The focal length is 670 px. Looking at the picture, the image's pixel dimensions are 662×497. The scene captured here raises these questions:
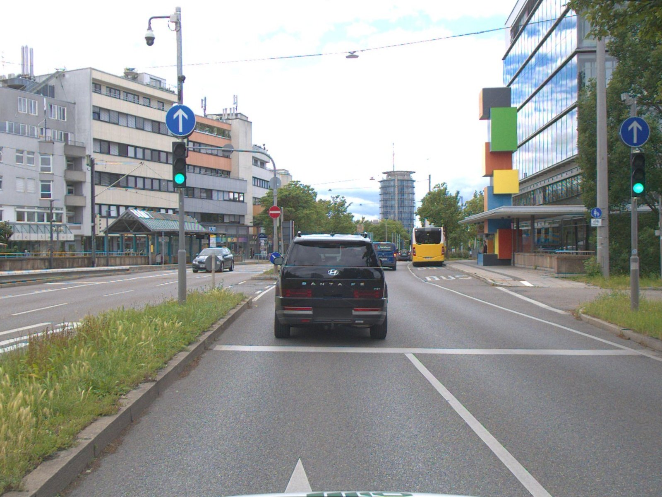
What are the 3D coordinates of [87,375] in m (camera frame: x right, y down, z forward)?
(-2.16, 1.08, 5.93)

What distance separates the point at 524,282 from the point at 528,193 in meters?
36.1

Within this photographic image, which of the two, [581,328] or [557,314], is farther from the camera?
[557,314]

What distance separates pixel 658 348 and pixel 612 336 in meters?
1.36

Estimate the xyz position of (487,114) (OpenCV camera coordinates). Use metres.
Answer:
(11.14, -9.14, 47.77)

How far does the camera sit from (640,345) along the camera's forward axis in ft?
35.2

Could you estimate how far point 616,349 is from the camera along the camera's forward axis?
406 inches

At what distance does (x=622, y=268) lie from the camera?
29.7 meters

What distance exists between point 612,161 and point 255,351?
25.4 metres

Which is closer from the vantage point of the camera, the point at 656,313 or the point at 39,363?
the point at 39,363

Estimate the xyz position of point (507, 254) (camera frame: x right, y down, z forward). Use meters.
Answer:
(12.53, 0.42, 47.57)

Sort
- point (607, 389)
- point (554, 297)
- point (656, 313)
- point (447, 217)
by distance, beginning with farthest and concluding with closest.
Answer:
point (447, 217) → point (554, 297) → point (656, 313) → point (607, 389)

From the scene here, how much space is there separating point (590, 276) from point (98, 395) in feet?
82.5

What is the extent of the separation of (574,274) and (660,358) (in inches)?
808

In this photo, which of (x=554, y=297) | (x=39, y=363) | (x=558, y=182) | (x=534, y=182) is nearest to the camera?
(x=39, y=363)

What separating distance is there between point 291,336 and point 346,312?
4.28ft

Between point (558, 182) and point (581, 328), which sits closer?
point (581, 328)

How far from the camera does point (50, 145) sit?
76.0 m

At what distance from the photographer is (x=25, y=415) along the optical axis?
13.9 feet

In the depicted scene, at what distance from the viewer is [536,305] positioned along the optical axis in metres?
18.3

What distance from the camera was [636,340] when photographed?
36.8ft

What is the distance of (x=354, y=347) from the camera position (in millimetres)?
10316

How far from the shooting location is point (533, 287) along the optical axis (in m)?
25.6
